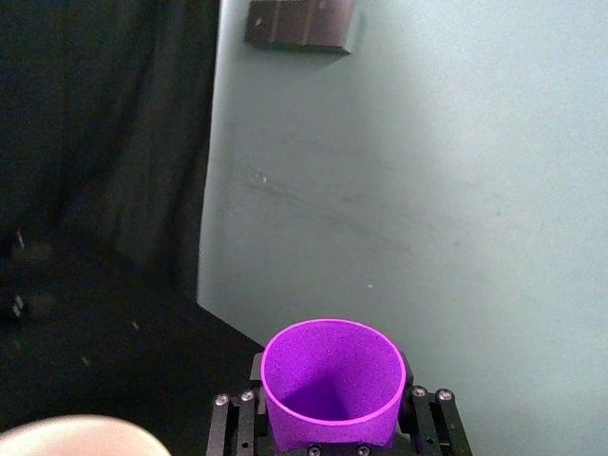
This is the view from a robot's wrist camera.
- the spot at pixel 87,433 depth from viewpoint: 9.9 in
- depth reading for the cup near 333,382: 6.1 in
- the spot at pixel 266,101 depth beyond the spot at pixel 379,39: 6.1 in
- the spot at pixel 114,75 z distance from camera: 30.3 in
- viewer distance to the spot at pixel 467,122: 24.7 in
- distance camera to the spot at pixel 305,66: 31.3 in
